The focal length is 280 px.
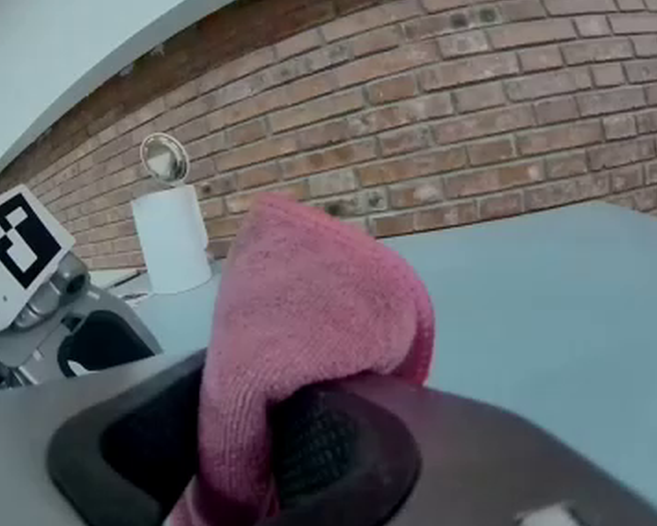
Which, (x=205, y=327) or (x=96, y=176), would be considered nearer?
(x=205, y=327)

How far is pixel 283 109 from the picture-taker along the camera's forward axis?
0.588 meters

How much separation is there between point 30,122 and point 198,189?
0.817 meters

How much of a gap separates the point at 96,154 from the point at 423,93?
1.036m

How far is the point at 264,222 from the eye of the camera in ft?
0.335

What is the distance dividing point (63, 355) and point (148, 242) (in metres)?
0.414

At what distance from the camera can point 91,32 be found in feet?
1.431

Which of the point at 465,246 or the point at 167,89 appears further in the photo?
the point at 167,89

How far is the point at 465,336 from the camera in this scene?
0.278 meters

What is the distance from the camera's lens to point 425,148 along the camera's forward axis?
575 mm

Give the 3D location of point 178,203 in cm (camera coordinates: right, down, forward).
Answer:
(-29.7, -11.5, 49.3)

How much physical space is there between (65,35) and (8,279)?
1.050 meters

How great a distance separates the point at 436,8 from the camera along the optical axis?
0.467m

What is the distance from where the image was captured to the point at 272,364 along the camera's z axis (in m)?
0.079

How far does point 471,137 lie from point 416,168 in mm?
134

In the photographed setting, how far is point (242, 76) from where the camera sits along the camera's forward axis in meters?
0.571

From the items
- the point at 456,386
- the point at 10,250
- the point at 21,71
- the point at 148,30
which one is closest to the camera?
the point at 10,250

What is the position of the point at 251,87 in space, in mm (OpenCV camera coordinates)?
(-166, -427, 578)

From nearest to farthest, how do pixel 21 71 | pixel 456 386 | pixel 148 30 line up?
pixel 456 386
pixel 148 30
pixel 21 71

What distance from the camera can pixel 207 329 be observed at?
36.1 centimetres

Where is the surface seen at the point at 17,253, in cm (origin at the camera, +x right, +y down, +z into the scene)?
(-16.6, 0.3, 9.2)

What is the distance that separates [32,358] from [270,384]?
0.156 metres

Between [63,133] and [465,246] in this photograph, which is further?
[63,133]
